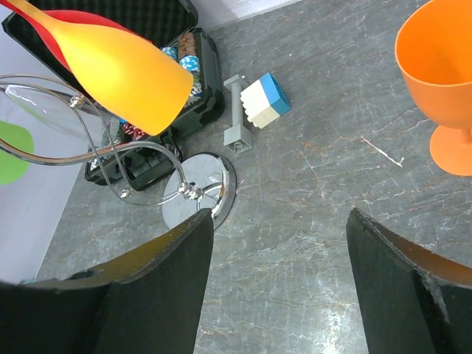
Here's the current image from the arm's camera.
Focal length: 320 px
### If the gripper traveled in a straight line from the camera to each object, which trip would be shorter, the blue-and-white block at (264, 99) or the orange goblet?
The orange goblet.

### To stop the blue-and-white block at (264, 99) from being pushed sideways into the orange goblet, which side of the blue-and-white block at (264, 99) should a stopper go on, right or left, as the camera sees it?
Right.

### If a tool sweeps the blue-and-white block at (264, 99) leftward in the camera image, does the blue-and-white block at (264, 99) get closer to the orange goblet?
No.

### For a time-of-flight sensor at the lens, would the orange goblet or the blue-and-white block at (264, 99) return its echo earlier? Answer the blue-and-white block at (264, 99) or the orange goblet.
The orange goblet.

